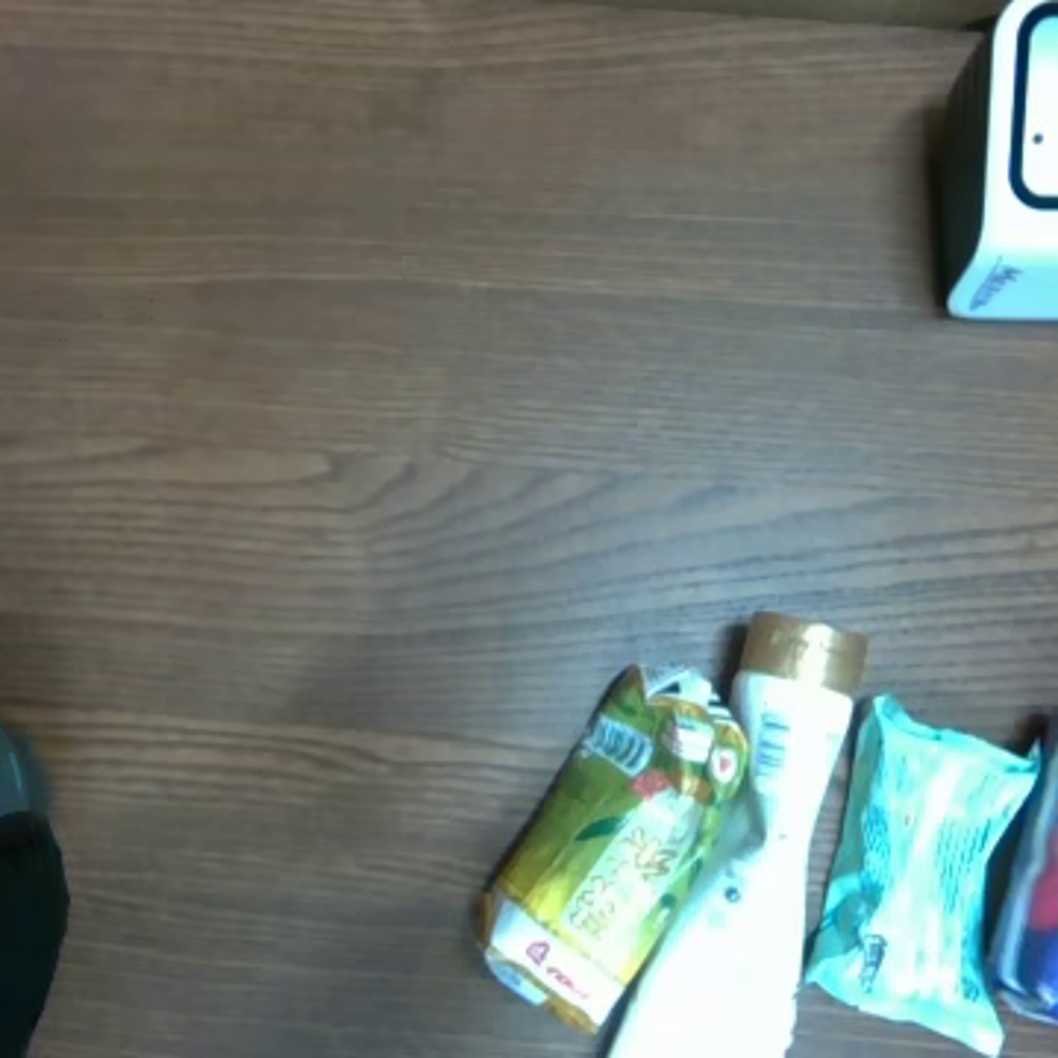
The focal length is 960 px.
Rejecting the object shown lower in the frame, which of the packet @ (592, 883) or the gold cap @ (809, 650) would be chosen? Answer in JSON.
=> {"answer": "the gold cap"}
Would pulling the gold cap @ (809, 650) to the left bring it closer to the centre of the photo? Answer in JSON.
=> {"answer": "yes"}
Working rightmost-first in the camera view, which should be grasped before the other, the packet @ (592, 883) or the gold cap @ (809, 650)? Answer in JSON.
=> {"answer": "the gold cap"}
